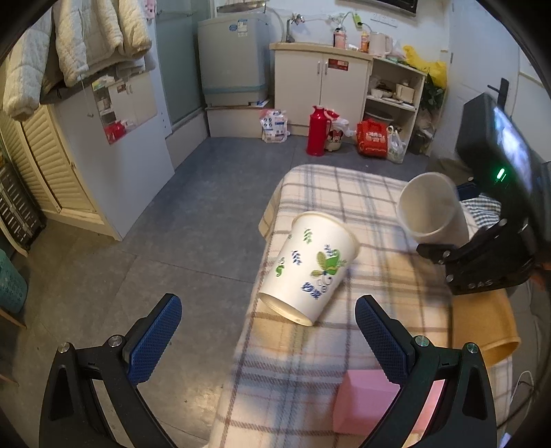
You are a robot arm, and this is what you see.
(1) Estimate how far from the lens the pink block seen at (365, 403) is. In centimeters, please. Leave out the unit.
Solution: 9.6
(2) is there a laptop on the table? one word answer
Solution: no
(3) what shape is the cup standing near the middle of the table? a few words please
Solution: a tapered cylinder
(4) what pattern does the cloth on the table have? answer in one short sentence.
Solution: it has a checked plaid pattern.
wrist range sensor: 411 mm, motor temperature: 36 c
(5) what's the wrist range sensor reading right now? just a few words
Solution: 411 mm
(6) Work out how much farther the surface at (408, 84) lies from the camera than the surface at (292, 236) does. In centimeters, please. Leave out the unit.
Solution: 98.9
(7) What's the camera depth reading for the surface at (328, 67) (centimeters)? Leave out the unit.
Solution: 113.6
